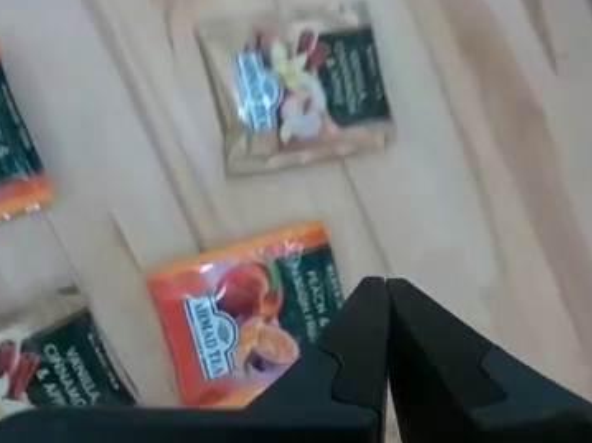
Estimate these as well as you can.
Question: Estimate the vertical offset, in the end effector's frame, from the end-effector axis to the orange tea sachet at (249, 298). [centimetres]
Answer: 5.9 cm down.

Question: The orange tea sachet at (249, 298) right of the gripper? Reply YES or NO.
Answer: NO

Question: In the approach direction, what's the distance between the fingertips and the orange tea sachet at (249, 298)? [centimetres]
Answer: 9.7 cm forward.

